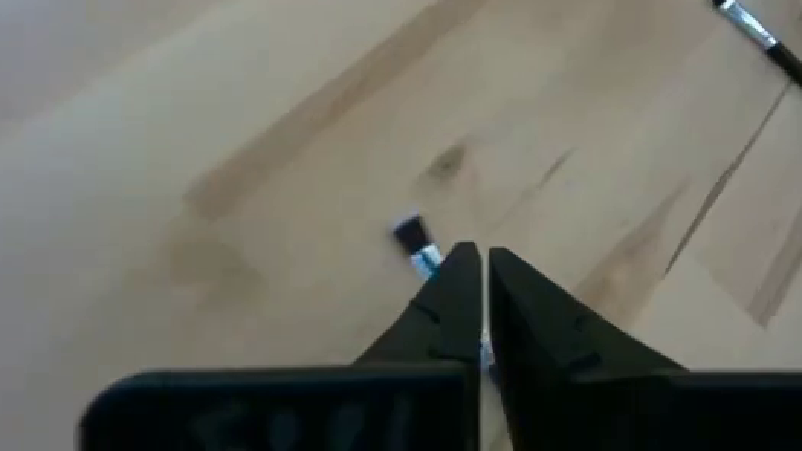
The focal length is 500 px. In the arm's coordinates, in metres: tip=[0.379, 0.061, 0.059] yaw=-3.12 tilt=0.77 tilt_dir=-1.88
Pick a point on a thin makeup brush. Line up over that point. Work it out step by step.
Thin makeup brush: at (414, 245)
Where the gripper would land: (427, 298)
Gap right in the image ≈ -0.005 m
Gap up in the image ≈ 0.016 m
Image right, in the arm's axes = (cos(yaw), sin(yaw)) = (cos(-3.12), sin(-3.12)) = (-1.000, -0.022)
Image up, in the arm's axes = (-sin(yaw), cos(yaw)) = (0.022, -1.000)
Move = gap right × image right + gap up × image up = -0.005 × (-1.000, -0.022) + 0.016 × (0.022, -1.000) = (0.005, -0.016) m
Target = tip + move = (0.379, 0.061) + (0.005, -0.016) = (0.384, 0.045) m
Length of the move = √(0.005² + (-0.016)²) = 0.017 m
Already lined up (within 0.02 m)? 0.017 < 0.02, so yes
